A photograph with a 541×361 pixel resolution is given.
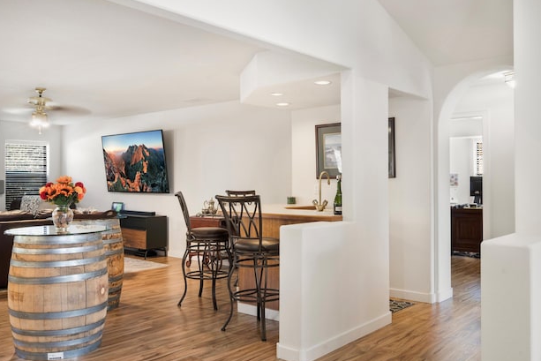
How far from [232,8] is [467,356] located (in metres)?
2.82

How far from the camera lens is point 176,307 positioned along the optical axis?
498 cm

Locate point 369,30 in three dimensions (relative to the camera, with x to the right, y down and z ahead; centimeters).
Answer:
(83, -126, 435)

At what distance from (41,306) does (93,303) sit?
33cm

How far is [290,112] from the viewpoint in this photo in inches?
264

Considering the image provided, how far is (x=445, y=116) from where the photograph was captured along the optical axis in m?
5.46

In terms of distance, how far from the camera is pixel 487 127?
25.6 ft

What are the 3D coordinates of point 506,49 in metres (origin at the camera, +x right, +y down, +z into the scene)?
(2.21, -1.23, 4.84)

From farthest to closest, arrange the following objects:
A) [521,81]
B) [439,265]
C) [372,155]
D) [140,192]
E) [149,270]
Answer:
[140,192]
[149,270]
[439,265]
[372,155]
[521,81]

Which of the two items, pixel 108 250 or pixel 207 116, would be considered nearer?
pixel 108 250

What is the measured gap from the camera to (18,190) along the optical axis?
1013cm

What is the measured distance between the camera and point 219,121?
7754 mm

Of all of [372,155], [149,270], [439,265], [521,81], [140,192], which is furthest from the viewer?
[140,192]

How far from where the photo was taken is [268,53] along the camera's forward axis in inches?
184

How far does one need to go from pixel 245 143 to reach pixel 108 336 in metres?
3.86

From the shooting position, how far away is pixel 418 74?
5127mm

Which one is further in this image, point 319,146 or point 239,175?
point 239,175

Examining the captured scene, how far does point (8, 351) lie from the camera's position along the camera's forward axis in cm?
371

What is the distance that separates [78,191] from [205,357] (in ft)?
5.60

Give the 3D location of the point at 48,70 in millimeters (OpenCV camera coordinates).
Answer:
(-2374, -1183, 5539)

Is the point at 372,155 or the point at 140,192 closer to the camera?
the point at 372,155

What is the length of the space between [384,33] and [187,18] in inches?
93.4

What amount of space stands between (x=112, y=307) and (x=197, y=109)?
155 inches
